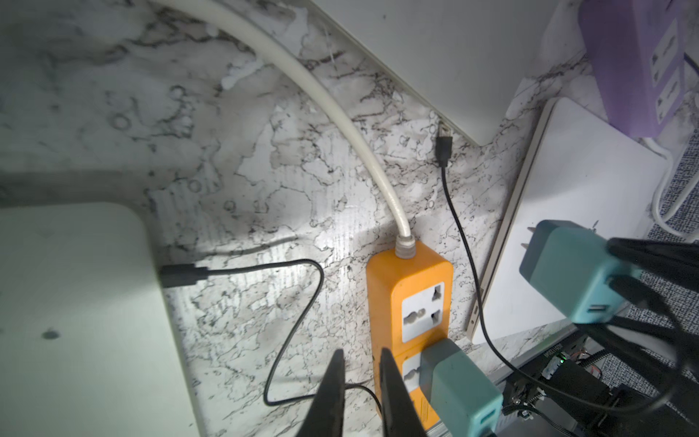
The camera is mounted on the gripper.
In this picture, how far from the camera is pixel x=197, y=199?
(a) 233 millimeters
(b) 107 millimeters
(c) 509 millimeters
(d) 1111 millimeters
b
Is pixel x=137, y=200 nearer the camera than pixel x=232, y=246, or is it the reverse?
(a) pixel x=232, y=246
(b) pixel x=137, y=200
b
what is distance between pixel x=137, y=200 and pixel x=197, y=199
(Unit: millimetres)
20 millimeters.
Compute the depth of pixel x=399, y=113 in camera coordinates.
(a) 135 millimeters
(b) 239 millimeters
a
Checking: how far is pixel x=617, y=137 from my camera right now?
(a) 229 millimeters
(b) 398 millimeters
a
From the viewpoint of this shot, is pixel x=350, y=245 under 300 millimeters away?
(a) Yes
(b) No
a
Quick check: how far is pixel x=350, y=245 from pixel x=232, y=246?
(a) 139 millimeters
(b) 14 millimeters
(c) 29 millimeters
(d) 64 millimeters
d
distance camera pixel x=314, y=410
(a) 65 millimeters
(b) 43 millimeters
a
